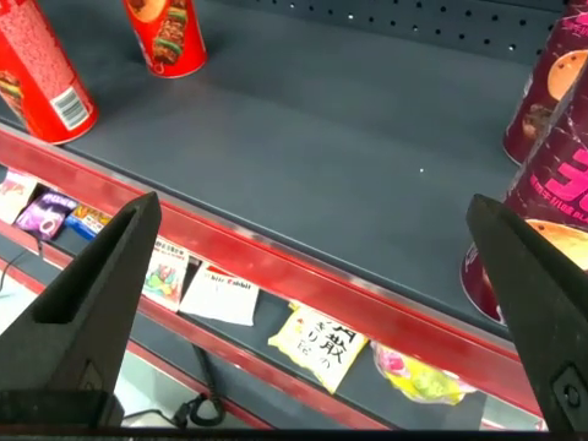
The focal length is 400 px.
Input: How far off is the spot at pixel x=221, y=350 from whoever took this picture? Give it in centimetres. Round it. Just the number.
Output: 70
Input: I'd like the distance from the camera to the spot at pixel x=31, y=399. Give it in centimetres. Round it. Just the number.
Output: 6
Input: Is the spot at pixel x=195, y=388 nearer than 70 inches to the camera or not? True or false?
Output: True
